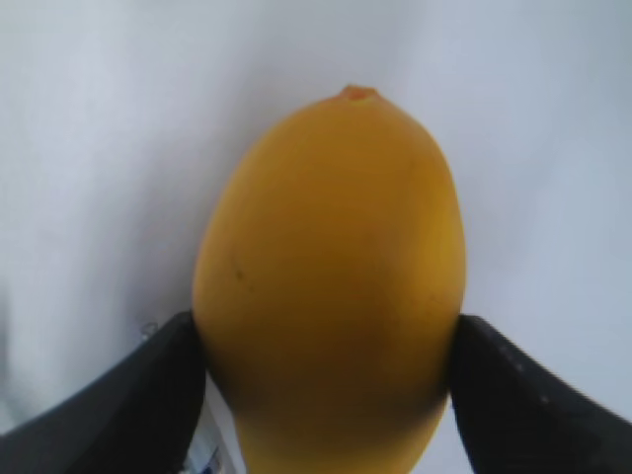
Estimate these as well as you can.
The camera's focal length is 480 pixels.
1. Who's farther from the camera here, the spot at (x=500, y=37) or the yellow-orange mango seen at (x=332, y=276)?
the spot at (x=500, y=37)
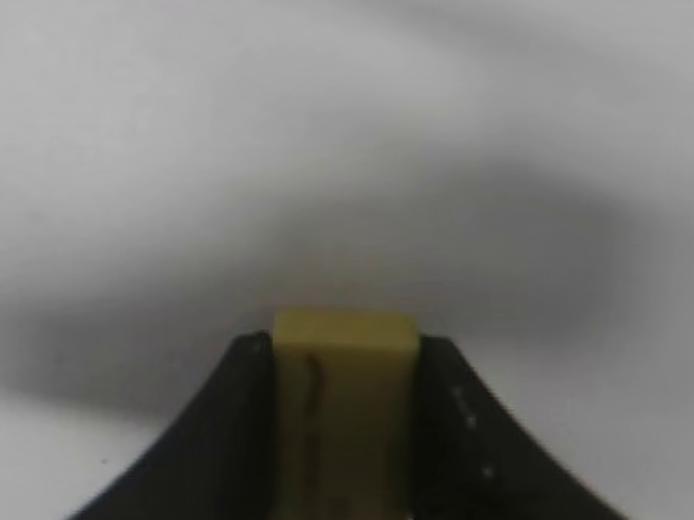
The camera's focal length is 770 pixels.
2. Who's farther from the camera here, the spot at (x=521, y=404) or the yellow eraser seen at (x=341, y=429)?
the spot at (x=521, y=404)
